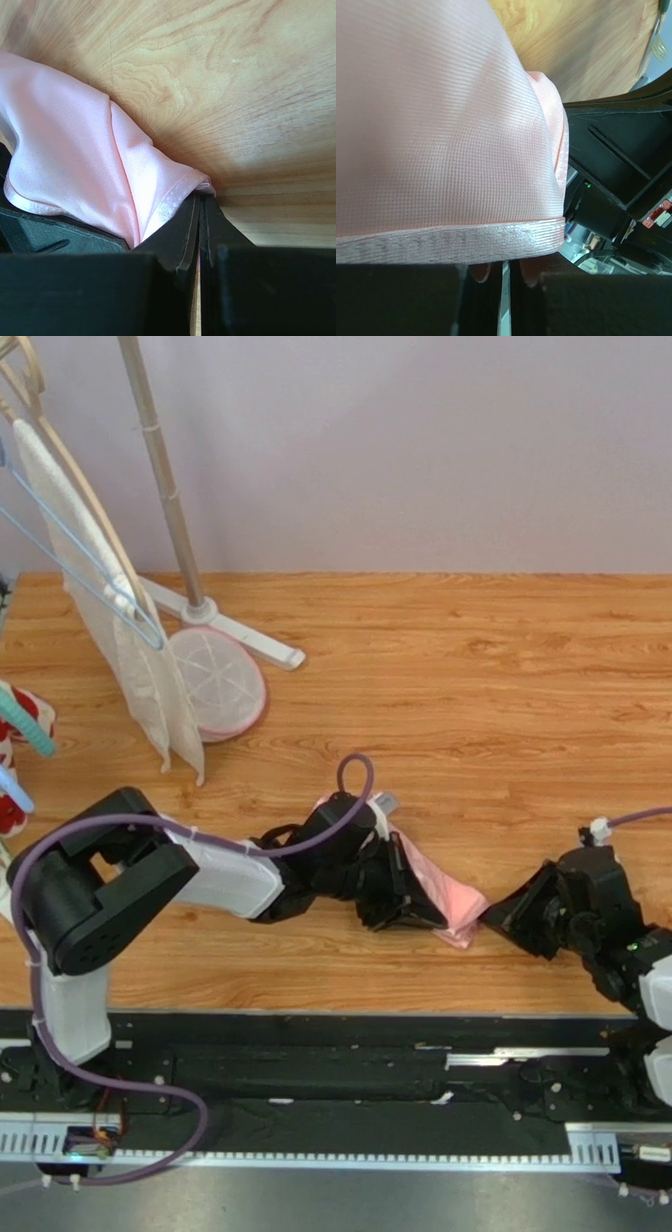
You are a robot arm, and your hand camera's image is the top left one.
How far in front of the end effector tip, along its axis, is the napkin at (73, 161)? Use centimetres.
2.9 centimetres
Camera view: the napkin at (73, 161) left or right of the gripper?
left
